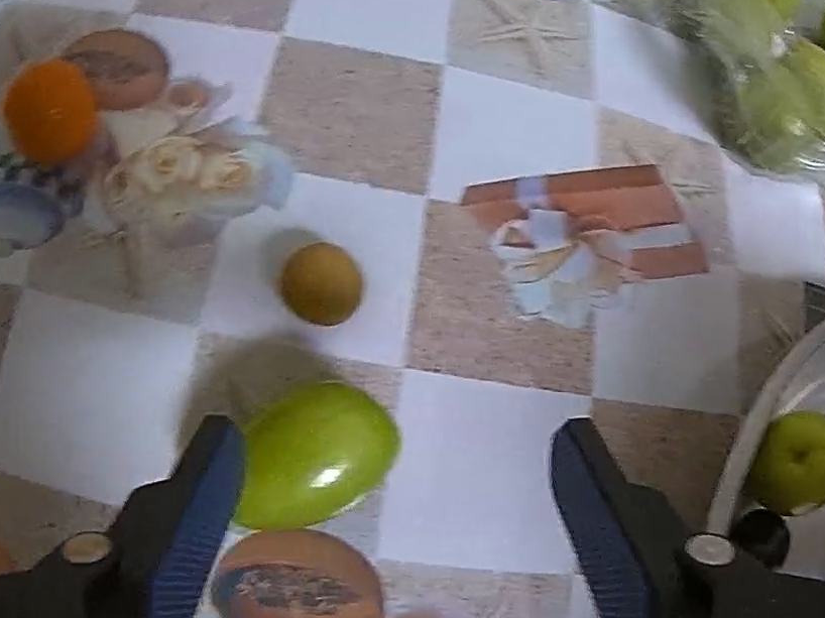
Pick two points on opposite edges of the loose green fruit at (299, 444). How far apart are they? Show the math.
Real span ≈ 3.4 cm
Edge pixels: (274, 402), (338, 511)
Span in pixels = √((338 − 274)² + (511 − 402)²) = 126 px
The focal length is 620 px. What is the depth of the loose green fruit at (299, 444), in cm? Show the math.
Depth = focal length × real span / span in pixels = 620 × 3.4 / 126 = 16.7 cm
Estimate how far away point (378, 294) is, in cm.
20.3
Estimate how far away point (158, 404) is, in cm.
18.0
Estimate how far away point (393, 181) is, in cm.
21.8
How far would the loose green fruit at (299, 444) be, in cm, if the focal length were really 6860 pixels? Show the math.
Depth = focal length × real span / span in pixels = 6860 × 3.4 / 126 = 185.1 cm
